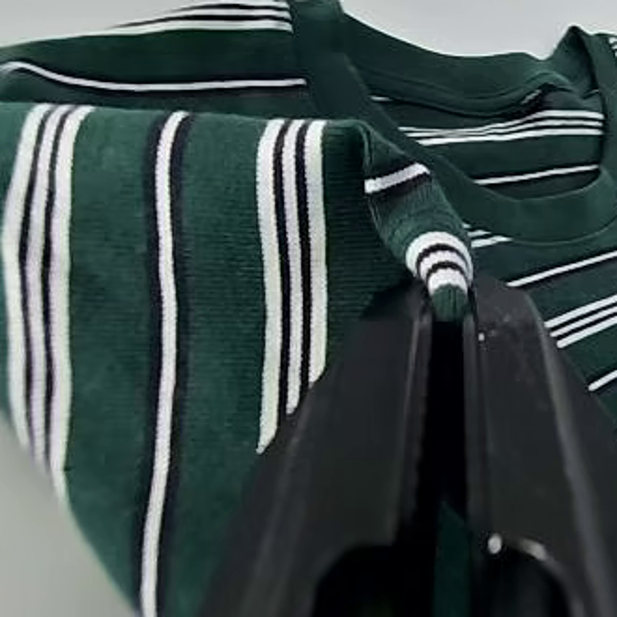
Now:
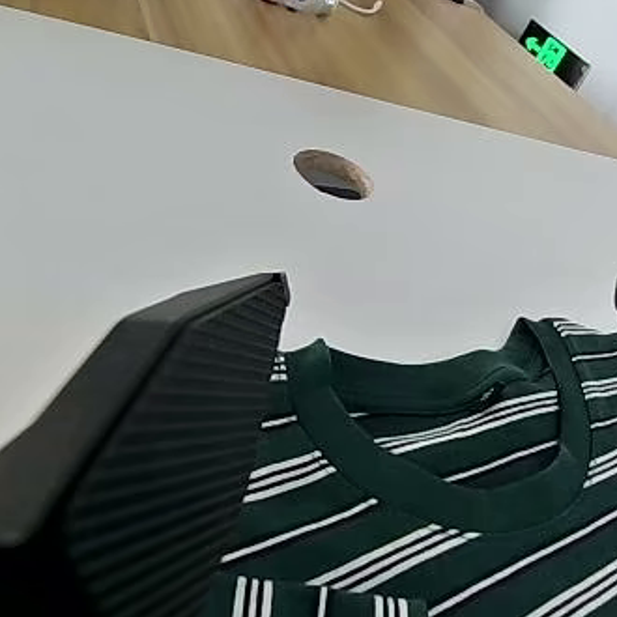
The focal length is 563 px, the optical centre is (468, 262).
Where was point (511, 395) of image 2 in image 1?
[554, 106]
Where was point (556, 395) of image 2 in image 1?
[601, 118]
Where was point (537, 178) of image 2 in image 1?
out of view
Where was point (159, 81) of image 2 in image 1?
out of view
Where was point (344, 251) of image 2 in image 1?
out of view
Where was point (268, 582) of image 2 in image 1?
moved
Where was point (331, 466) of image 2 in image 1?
hidden
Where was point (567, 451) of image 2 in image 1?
[608, 176]
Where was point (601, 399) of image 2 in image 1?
out of view
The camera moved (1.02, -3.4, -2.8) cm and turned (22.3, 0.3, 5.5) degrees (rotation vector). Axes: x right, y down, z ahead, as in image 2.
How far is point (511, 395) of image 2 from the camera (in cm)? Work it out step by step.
In image 1: (554, 106)
Lens distortion: small
Without the rotation = (554, 106) rotated by (-22.3, -0.3, -5.5) degrees = (544, 322)
Disparity in y = 322 − 395 = -73 px
Pixels from centre = 322 − 262 = 60 px
Depth = (focal length × move down − pixels from centre × move ahead) ÷ disparity = (563 × (-3.4) − 60 × (-2.8)) ÷ (-73) = (-1914.2 − (-168)) ÷ (-73) = -1746.2 ÷ (-73) = 23.9 cm
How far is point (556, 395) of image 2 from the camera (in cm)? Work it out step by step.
In image 1: (601, 118)
Lens distortion: small
Without the rotation = (601, 118) rotated by (-22.3, -0.3, -5.5) degrees = (591, 329)
Disparity in y = 329 − 395 = -66 px
Pixels from centre = 329 − 262 = 67 px
Depth = (focal length × move down − pixels from centre × move ahead) ÷ disparity = (563 × (-3.4) − 67 × (-2.8)) ÷ (-66) = (-1914.2 − (-187.6)) ÷ (-66) = -1726.6 ÷ (-66) = 26.2 cm
